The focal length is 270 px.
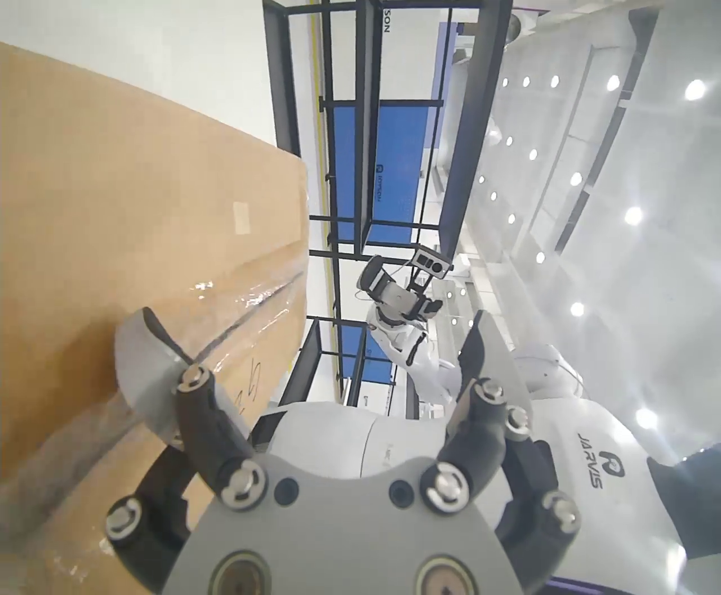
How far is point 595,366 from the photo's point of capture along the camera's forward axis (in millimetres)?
3924

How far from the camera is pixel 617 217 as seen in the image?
143.45 inches

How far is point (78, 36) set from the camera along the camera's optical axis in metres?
0.181

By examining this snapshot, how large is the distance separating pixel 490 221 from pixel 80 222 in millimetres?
6904

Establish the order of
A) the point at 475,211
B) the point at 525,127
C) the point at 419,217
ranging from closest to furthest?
the point at 419,217 → the point at 525,127 → the point at 475,211

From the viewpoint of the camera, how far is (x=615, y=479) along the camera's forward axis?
300 millimetres

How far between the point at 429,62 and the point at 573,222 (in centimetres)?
377.5

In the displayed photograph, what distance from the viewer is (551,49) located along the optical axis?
3.950 meters

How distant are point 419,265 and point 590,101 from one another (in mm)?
5526

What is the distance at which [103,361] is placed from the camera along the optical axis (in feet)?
0.304

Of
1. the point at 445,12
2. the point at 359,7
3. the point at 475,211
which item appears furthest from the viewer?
the point at 475,211

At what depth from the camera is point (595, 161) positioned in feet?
12.308

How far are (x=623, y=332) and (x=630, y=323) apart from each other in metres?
0.151

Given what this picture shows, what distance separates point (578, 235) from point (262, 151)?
577.7 centimetres

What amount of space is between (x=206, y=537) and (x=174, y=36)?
1.460ft

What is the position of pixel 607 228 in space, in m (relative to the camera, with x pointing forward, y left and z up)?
(3.797, -3.939, 1.107)

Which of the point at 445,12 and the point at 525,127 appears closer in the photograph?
the point at 445,12

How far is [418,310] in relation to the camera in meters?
0.430

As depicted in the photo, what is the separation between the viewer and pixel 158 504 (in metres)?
0.070

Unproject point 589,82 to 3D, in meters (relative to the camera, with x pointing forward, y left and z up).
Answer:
(3.562, -3.614, 3.240)

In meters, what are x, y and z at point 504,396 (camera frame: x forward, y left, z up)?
(0.078, -0.047, -0.028)

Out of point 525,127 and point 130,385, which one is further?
point 525,127

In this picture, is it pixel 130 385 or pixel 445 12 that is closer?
pixel 130 385
